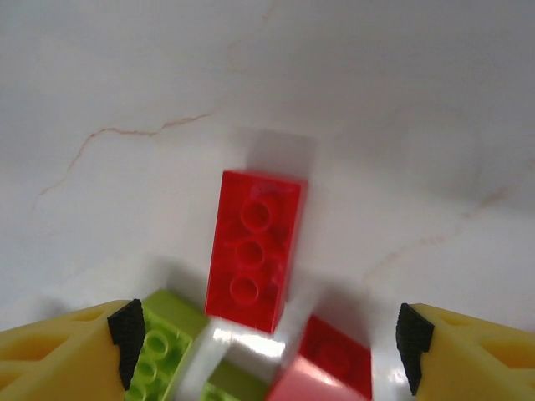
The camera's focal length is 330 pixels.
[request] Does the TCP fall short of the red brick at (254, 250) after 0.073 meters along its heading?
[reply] No
